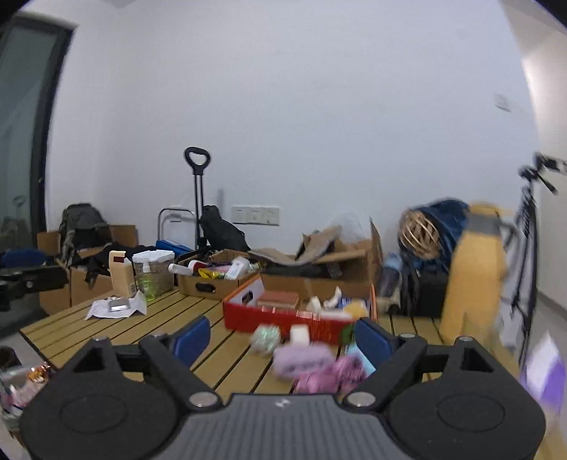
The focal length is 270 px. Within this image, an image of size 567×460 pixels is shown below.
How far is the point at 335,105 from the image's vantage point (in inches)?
46.60

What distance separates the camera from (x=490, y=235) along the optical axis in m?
0.44

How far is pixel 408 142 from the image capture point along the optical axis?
110.6 cm

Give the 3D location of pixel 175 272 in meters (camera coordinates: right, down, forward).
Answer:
(-0.312, 0.118, 0.729)

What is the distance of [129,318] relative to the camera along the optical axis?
1.952 feet

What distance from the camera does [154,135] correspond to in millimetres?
1483

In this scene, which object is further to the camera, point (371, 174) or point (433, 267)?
point (371, 174)

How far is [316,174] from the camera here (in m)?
1.25

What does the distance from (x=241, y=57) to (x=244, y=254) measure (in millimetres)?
1106

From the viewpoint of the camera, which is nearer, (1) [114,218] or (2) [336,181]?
(2) [336,181]

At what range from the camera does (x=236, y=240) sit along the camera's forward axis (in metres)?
1.17

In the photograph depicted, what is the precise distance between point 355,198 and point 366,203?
0.06m

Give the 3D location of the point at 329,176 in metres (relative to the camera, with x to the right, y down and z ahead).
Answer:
(0.211, -0.253, 1.233)

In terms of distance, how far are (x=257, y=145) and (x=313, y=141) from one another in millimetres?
285

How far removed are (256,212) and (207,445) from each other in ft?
4.37

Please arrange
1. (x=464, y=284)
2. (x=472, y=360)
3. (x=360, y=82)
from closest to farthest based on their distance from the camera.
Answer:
(x=472, y=360), (x=464, y=284), (x=360, y=82)

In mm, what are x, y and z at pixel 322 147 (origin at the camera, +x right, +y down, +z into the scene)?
(183, -395, 1226)

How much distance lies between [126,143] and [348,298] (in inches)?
67.15

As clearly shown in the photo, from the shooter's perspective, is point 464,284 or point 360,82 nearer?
point 464,284

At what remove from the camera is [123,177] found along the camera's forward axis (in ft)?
5.21

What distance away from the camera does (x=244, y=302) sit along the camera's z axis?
2.169 ft

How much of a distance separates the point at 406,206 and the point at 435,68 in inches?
29.59

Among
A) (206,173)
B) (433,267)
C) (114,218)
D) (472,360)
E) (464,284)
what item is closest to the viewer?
(472,360)
